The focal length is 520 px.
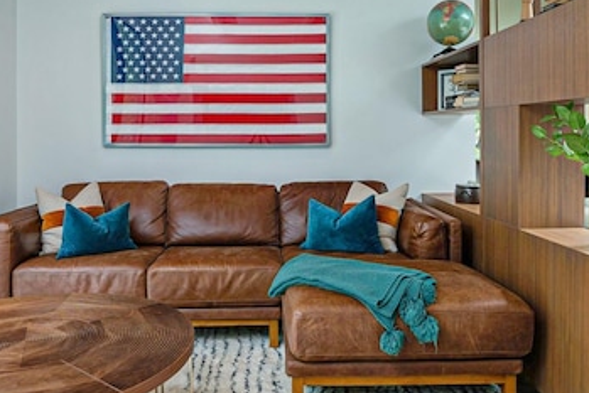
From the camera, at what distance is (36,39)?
3642mm

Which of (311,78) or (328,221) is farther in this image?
(311,78)

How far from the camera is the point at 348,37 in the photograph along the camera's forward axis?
3805 millimetres

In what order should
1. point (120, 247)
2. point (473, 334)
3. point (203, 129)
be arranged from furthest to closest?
point (203, 129) > point (120, 247) > point (473, 334)

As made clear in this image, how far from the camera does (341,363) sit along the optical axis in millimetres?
2238

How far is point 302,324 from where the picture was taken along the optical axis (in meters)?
2.19

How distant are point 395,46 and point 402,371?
2.45 m

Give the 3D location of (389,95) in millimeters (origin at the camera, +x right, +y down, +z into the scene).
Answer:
(697, -763, 3878)

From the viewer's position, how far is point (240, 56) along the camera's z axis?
12.3 ft

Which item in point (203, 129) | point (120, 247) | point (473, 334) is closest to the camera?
point (473, 334)

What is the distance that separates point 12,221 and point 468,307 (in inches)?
93.1

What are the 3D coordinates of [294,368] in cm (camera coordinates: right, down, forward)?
(-1, 70, 222)

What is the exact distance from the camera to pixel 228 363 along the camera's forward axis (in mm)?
2736

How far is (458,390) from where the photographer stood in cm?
251

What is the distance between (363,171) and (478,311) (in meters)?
1.83

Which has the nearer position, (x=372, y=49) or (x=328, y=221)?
(x=328, y=221)

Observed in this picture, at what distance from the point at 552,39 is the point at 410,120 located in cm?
180

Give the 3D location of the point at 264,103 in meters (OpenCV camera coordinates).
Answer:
(-0.23, -0.69, 3.79)

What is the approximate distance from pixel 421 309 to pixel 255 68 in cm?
224

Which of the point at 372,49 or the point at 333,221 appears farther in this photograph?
the point at 372,49

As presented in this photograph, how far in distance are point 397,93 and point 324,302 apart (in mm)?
2148

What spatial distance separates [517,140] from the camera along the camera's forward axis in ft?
7.91

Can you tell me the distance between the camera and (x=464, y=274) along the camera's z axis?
2545mm
